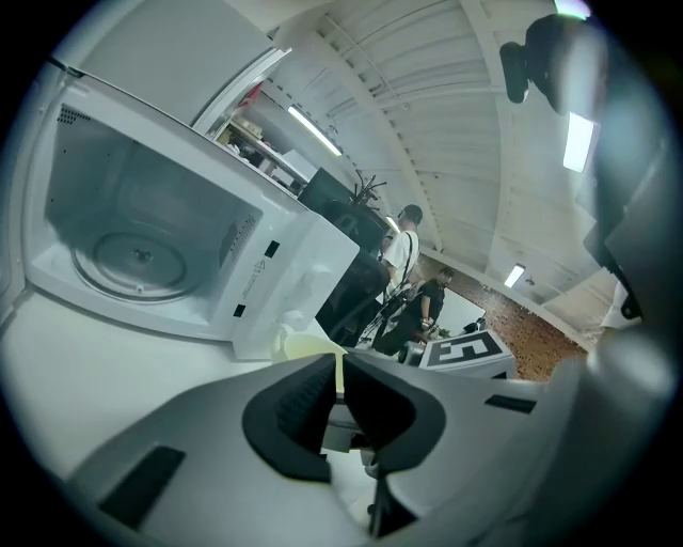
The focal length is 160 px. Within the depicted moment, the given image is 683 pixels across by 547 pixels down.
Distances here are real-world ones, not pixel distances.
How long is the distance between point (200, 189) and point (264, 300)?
0.993ft

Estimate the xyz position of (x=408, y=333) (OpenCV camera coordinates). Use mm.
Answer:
(951, 883, 2122)

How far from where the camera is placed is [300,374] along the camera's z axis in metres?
0.073

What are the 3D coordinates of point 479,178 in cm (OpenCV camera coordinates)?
(200.8, -135.9, 171.6)

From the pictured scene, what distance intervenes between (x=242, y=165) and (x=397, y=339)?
2493 mm

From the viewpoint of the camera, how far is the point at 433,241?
4.339 metres

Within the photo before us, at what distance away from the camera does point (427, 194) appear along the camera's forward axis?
299.1 centimetres

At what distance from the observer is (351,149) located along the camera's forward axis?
298.2cm

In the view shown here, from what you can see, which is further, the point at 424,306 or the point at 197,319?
the point at 424,306

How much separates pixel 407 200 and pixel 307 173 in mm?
2574

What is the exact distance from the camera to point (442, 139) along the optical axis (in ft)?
5.159

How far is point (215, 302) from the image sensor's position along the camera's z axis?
7.76 inches

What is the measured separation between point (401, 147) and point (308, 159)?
2.251m

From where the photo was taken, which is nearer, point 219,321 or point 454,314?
point 219,321

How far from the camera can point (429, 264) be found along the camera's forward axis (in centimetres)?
450.1

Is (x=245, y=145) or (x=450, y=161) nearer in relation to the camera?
(x=450, y=161)

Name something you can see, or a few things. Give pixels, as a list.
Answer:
- turntable [138, 256]

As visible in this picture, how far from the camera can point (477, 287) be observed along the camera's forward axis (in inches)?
144.50
